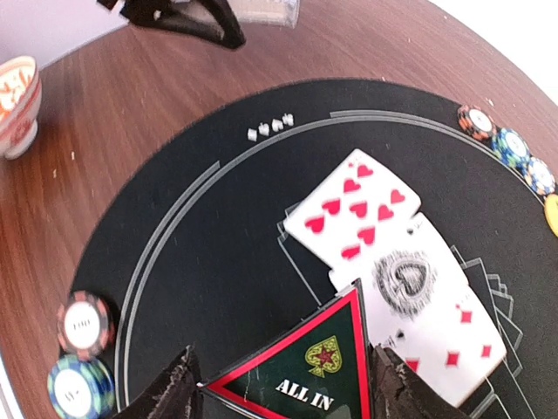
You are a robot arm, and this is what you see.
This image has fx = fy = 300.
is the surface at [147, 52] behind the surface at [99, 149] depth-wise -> Yes
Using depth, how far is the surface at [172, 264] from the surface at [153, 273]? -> 1.3 cm
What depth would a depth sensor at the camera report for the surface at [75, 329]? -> 13.5 cm
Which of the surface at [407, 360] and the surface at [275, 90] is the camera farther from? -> The surface at [275, 90]
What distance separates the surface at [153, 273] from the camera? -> 16.7 cm
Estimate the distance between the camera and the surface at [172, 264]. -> 17.1 cm
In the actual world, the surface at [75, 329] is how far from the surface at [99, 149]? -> 14.3 cm
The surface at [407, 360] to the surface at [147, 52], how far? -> 36.1 cm
